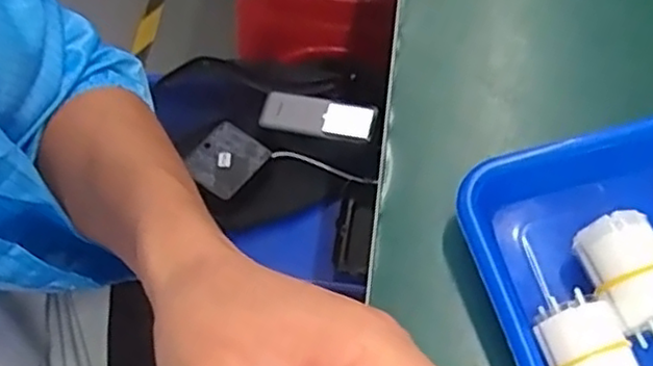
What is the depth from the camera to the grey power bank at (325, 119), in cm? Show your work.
Edge pixels: (262, 107), (373, 128)
Real span parallel to the image plane ≈ 12.4 cm
Span in pixels = sqrt((373 - 262)^2 + (128 - 107)^2) = 113 px
Focal length ≈ 700 px
Distance = focal length * real span / span in pixels = 700 * 12.4 / 113 = 76.8 cm
